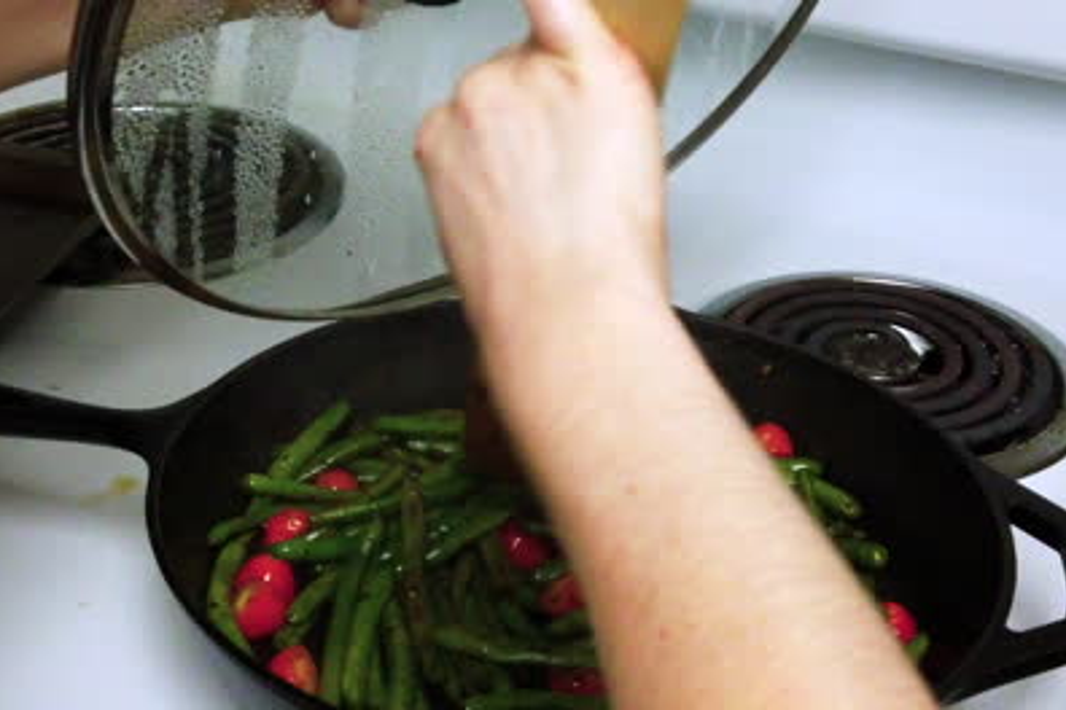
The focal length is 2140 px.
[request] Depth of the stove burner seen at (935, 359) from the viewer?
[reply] 37.6 in.
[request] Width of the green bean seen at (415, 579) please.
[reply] 0.3 in.
